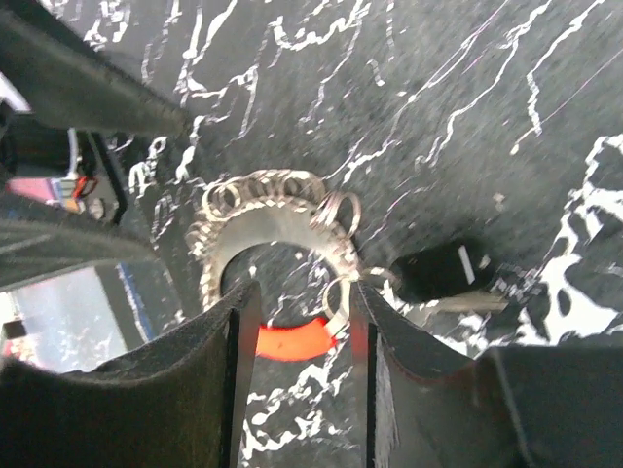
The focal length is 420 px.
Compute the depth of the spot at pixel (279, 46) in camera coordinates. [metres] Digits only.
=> 0.222
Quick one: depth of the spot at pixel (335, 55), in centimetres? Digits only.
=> 19.7
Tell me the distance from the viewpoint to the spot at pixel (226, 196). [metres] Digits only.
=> 0.259
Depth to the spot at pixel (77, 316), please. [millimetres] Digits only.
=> 513
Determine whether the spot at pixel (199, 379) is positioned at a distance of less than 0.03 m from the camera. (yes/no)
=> no
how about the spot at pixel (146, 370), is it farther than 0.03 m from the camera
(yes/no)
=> yes
